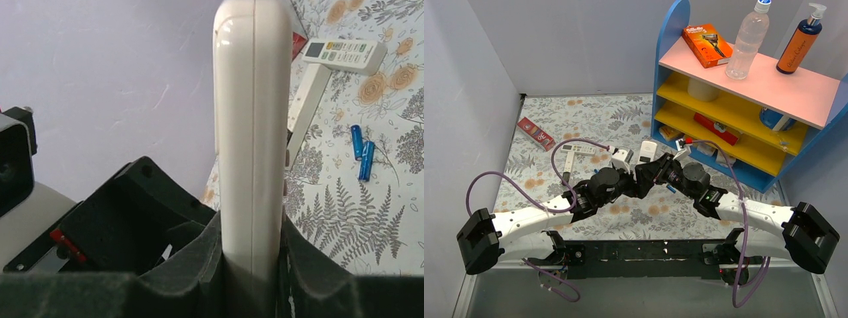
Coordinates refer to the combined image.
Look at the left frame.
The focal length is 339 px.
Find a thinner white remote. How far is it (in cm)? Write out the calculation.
Position in the image: (342, 51)
Edge pixels: (343, 70), (345, 39)
Size in the image = sqrt((345 - 343)^2 + (70 - 39)^2) = 31 px
Actual size ≈ 4.1 cm
Depth = focal length * actual size / size in the image = 339 * 4.1 / 31 = 44.8 cm
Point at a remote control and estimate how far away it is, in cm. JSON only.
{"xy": [251, 137], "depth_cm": 7.6}
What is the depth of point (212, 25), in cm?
69.7
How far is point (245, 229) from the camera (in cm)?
8.7
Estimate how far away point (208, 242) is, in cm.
10.4
